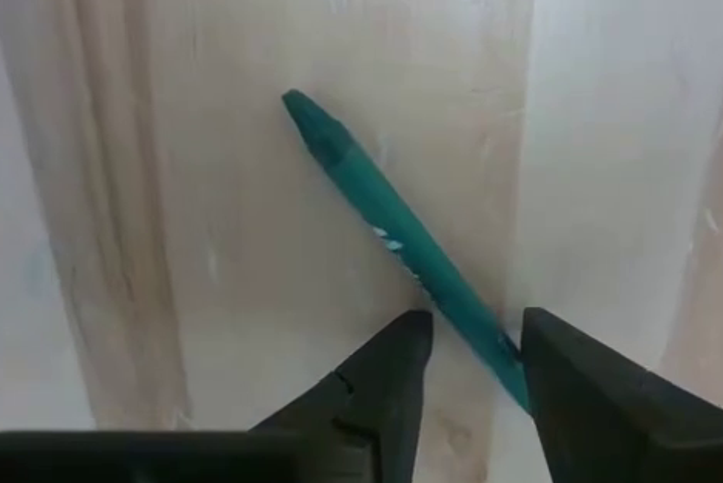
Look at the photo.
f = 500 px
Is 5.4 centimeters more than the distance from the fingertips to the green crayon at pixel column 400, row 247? Yes
